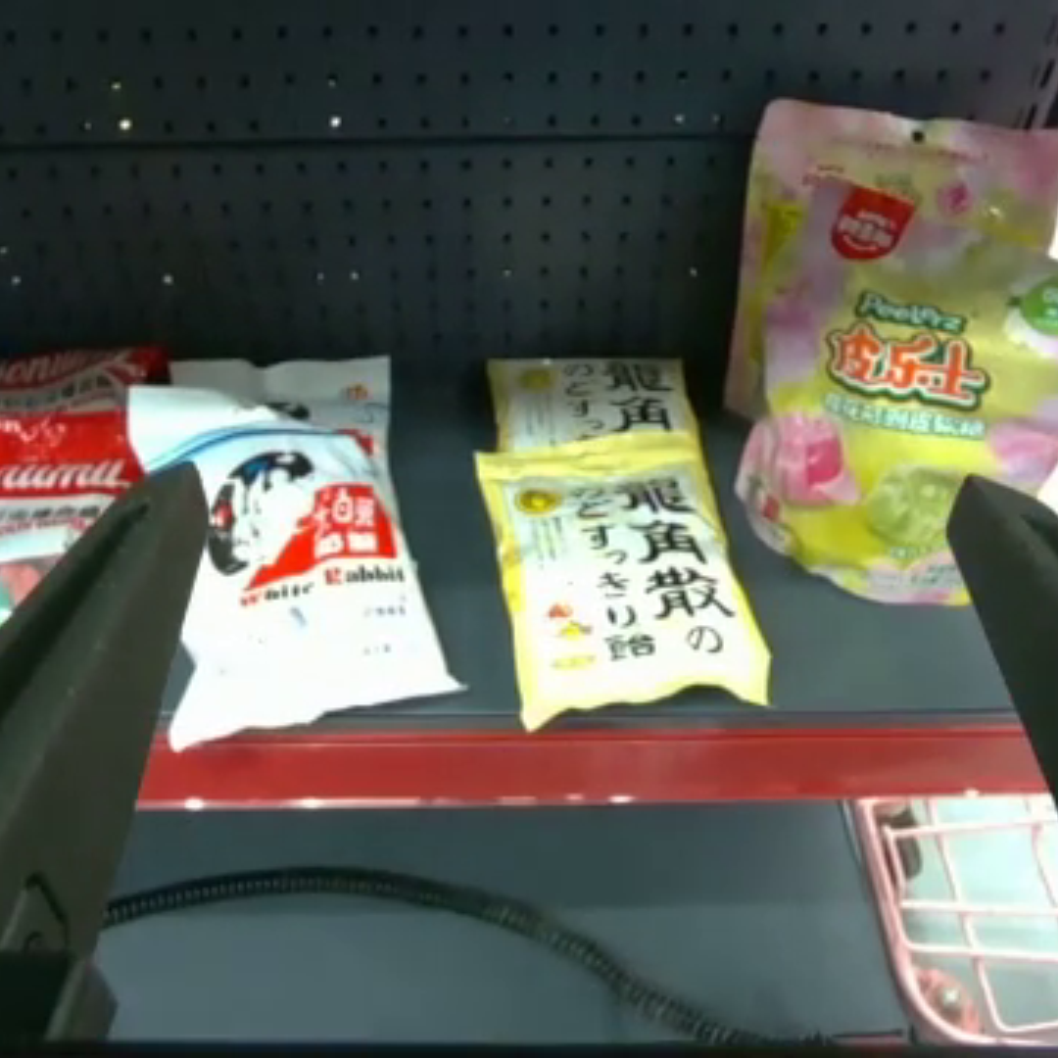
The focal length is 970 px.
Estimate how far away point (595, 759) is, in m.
0.446
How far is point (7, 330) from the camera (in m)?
0.600
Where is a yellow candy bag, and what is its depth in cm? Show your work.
Location: (639, 574)
Edge pixels: (506, 600), (728, 559)
Apparent size = sqrt((728 - 506)^2 + (600 - 559)^2) = 226 px
Real size ≈ 11.7 cm
Depth = focal length * real size / apparent size = 970 * 11.7 / 226 = 50.2 cm
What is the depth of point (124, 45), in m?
0.488
